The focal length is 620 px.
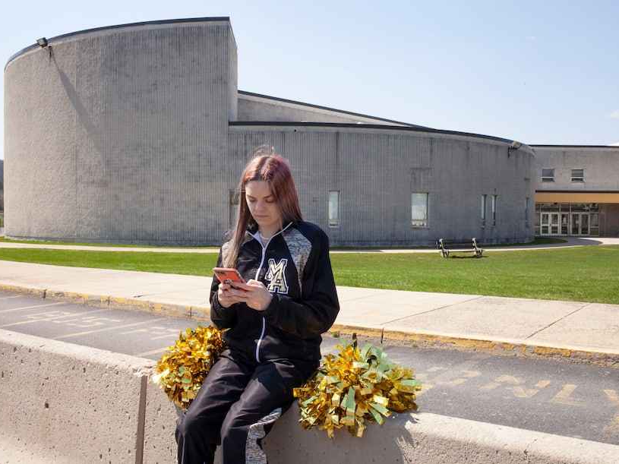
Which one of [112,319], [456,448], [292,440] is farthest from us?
[112,319]

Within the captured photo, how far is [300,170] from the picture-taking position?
32.4 m

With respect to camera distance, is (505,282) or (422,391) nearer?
(422,391)

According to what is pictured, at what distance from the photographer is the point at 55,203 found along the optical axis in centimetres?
3587

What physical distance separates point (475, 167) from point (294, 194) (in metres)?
34.2

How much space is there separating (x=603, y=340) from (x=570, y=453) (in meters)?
5.81

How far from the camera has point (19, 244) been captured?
111 feet

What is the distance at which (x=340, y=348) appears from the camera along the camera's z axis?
3155 millimetres

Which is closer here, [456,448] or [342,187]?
[456,448]

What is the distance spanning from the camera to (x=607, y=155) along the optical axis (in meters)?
58.6

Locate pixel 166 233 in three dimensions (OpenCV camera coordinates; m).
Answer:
(-7.61, 0.08, 33.06)

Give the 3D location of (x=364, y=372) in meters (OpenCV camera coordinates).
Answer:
(0.26, 0.67, 2.97)

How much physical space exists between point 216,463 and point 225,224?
98.2ft

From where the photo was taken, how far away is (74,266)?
18964 mm

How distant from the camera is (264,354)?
329 cm

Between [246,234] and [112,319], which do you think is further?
[112,319]

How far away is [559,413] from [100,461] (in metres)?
3.73

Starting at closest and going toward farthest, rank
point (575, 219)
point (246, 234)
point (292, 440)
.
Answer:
point (292, 440), point (246, 234), point (575, 219)

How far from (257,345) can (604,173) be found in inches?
2454

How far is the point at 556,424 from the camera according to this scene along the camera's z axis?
4988mm

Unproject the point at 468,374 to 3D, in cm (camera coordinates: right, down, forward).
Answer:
(170, 153, 662)

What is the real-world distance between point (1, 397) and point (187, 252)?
77.4 ft

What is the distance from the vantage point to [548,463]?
7.73 ft
